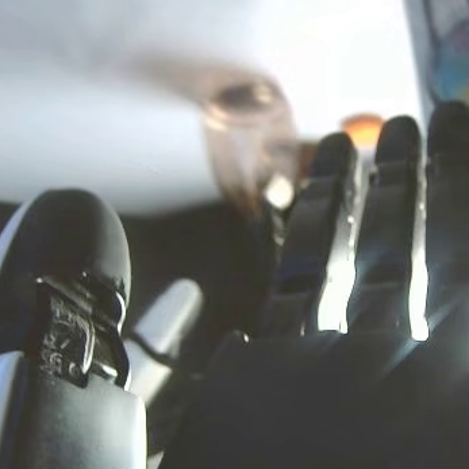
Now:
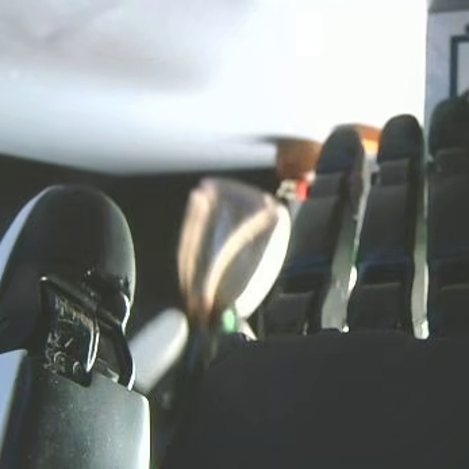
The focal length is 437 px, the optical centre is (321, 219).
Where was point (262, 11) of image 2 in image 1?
[264, 5]
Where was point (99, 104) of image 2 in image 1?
[133, 133]
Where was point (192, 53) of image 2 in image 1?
[210, 60]
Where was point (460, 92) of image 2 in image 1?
[439, 37]
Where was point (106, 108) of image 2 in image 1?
[139, 137]
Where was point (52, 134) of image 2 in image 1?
[91, 177]
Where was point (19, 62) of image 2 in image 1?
[64, 98]
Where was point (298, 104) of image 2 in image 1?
[306, 101]
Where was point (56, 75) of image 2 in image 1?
[95, 105]
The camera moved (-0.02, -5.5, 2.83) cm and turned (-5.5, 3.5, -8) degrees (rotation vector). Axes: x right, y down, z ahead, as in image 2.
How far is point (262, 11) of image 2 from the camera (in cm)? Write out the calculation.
Same point in image 1: (264, 5)
Lens distortion: small
Corrected for the turn = (264, 5) rotated by (5.5, -3.5, 8) degrees = (268, -60)
Parallax in y = -60 - 11 = -71 px
Pixels from centre = -60 - 219 = -279 px
Depth = (focal length * move down - pixels from centre * move ahead) / parallax = (437 * (-5.5) - (-279) * 2.83) / (-71) = (-2403.5 - (-789.57)) / (-71) = -1613.93 / (-71) = 22.7 cm
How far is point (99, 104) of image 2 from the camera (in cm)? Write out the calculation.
Same point in image 1: (133, 133)
Lens distortion: small
Corrected for the turn = (133, 133) rotated by (5.5, -3.5, 8) degrees = (113, 56)
Parallax in y = 56 - 104 = -48 px
Pixels from centre = 56 - 219 = -163 px
Depth = (focal length * move down - pixels from centre * move ahead) / parallax = (437 * (-5.5) - (-163) * 2.83) / (-48) = (-2403.5 - (-461.29)) / (-48) = -1942.21 / (-48) = 40.5 cm
